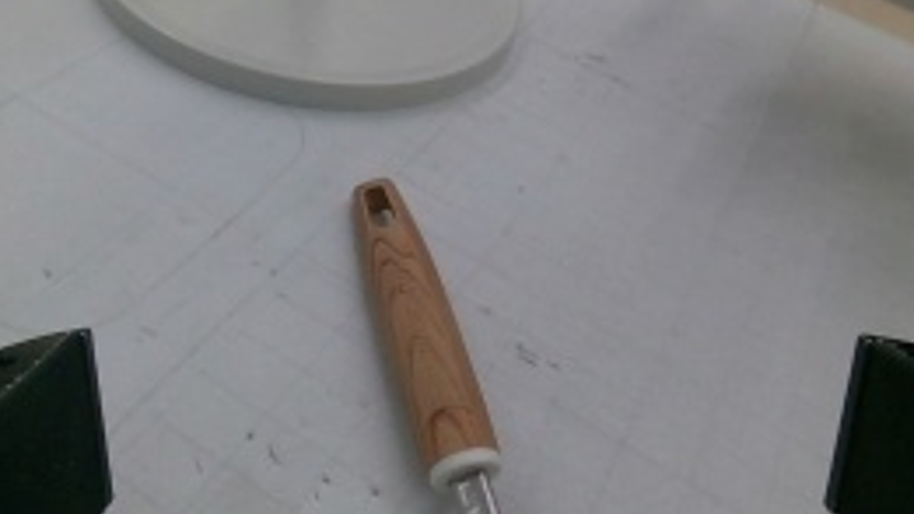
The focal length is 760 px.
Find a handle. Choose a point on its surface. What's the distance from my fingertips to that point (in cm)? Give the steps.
Where the fingertips would meet: pixel (457, 372), depth ≈ 11.4 cm
Handle: pixel (421, 337), depth ≈ 22.6 cm
Ahead = object depth - fingertip depth = 22.6 - 11.4 = 11.2 cm
Right of the fingertips ≈ -0.1 cm
Down from the fingertips ≈ -0.3 cm
Distance = √(ahead² + right² + down²) = √(11.2² + (-0.1)² + (-0.3)²) = 11.2 cm
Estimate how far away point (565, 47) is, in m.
0.384
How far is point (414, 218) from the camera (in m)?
0.285
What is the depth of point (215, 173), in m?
0.280
